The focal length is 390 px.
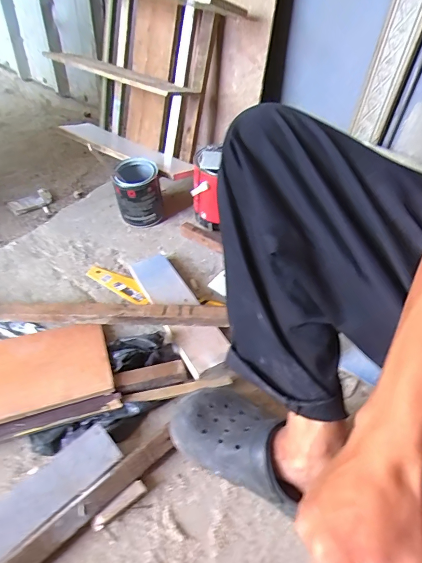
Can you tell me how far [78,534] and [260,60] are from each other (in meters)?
0.973

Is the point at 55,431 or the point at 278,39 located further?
the point at 278,39

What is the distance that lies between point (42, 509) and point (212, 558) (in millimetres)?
233

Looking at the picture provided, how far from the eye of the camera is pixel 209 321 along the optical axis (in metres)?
0.689

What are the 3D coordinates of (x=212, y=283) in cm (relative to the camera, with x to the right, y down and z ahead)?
(0.4, 0.4, 82.5)

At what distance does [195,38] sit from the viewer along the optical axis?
3.155ft

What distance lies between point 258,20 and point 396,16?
292 millimetres

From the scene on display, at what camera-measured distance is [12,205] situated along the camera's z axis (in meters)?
1.020

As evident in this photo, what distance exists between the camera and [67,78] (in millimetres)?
1399

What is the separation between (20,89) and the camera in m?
1.386

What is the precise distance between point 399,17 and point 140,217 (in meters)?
0.663

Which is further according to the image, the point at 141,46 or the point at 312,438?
the point at 141,46

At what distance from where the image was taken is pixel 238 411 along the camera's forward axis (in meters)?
0.573

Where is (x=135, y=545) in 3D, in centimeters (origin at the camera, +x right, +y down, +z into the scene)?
(-10.0, 34.8, 50.9)

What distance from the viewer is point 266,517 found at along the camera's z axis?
0.542 metres

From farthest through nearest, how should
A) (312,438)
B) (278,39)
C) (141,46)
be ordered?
(141,46) > (278,39) > (312,438)

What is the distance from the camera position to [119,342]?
0.685 m

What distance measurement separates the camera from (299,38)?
36.91 inches

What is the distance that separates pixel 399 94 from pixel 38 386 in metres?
0.894

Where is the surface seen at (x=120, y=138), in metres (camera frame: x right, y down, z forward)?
(-0.257, -0.404, 1.093)

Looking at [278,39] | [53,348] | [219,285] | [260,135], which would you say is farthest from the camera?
[278,39]

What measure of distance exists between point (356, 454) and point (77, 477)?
0.419 metres

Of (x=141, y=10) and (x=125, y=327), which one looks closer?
(x=125, y=327)
